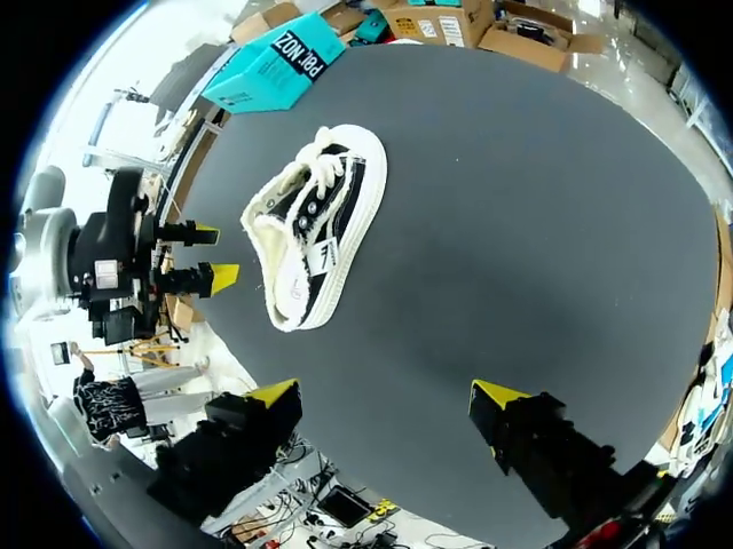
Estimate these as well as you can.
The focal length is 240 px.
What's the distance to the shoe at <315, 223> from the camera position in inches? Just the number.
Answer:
9
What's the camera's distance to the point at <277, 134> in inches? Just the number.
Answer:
14
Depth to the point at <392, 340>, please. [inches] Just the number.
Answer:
10
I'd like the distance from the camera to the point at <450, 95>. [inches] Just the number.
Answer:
10
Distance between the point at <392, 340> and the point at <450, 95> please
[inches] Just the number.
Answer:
13
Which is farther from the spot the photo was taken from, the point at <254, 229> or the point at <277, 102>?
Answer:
point at <277, 102>
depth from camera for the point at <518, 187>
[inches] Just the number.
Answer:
8
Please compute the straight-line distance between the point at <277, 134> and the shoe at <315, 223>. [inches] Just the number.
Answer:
13
